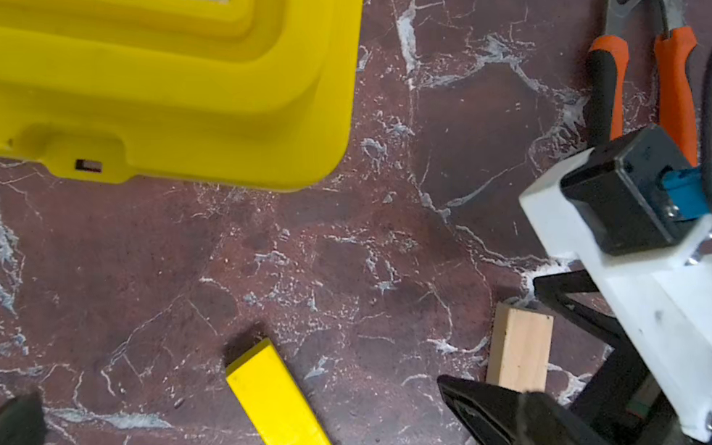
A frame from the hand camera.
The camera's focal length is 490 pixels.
Determine whether point (112,280) is positioned at a distance of less than 20 in from the camera. Answer yes or no.
yes
From where the camera sits, does point (702,330) lie nearer than point (232,8)? Answer yes or no.
no
How big is the depth gap between point (108,404) and point (556,179)? (in inches)
2.9
Could you work out the distance between point (603,26) and point (556,179)? (in inches)
7.8
